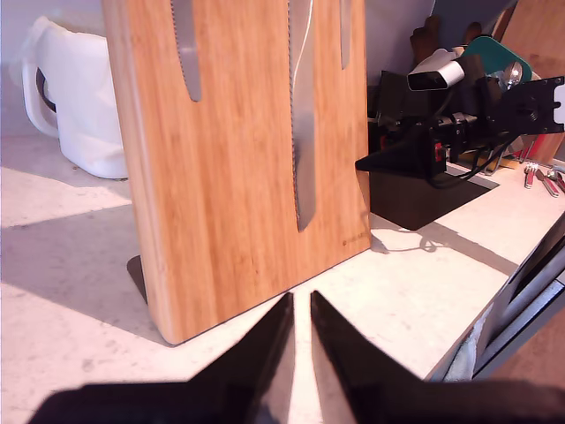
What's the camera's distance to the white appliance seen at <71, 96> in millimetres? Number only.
457
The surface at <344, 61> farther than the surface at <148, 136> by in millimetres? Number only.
153
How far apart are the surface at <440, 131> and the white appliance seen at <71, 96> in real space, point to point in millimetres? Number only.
416
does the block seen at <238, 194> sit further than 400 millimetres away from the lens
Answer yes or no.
no
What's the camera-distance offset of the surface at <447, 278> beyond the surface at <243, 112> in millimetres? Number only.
142
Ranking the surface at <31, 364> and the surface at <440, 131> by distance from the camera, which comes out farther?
surface at <440, 131>
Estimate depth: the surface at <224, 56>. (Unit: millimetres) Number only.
296
